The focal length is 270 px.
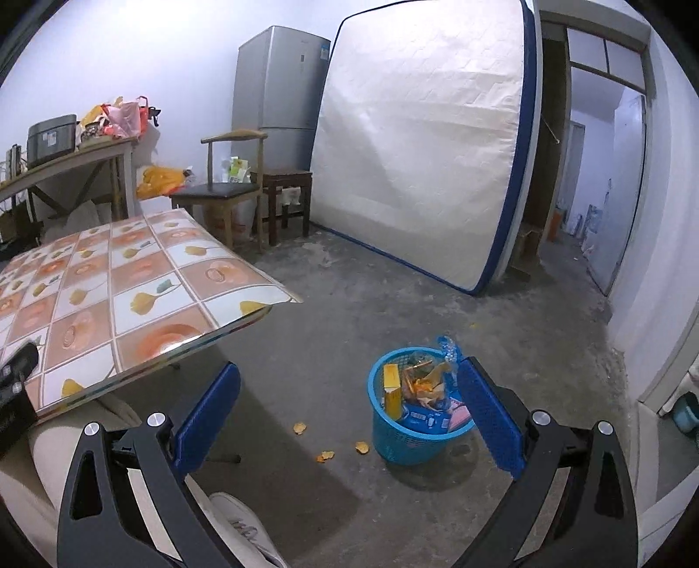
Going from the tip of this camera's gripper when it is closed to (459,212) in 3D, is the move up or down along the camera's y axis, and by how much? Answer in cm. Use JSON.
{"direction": "up", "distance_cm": 41.4}

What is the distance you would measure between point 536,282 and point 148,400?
85.86 inches

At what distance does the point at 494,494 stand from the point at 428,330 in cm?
68.5

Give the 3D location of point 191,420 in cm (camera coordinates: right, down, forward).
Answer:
(-5.0, 4.3, 6.8)

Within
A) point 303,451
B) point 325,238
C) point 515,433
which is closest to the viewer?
point 515,433

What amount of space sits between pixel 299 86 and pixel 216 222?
121.0cm

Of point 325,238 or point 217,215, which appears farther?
point 325,238

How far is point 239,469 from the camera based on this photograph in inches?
18.75

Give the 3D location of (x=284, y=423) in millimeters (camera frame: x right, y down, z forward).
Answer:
(-164, 351, 616)

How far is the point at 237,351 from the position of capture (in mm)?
817

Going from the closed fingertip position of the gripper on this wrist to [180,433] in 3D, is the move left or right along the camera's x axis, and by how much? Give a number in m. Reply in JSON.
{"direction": "left", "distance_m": 0.052}

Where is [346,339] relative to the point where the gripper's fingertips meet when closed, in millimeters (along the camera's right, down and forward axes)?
(-8, 149, 812)

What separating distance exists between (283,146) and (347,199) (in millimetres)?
694

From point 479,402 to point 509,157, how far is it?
1.324 meters

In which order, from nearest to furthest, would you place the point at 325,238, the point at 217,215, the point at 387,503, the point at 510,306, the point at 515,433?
1. the point at 515,433
2. the point at 387,503
3. the point at 510,306
4. the point at 217,215
5. the point at 325,238

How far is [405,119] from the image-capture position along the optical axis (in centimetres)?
130.4

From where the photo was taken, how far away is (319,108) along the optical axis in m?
1.727

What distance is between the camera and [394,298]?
4.008ft

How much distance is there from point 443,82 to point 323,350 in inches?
57.41

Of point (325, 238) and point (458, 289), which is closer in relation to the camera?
point (458, 289)

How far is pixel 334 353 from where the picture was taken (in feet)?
2.860

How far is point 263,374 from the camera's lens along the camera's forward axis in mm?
751

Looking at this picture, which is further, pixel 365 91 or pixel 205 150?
pixel 205 150

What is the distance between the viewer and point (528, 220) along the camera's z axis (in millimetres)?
1854

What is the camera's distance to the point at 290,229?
1916mm

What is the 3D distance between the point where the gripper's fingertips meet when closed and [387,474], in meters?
0.562

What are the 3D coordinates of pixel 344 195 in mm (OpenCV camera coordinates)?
(-22, -604, 1734)
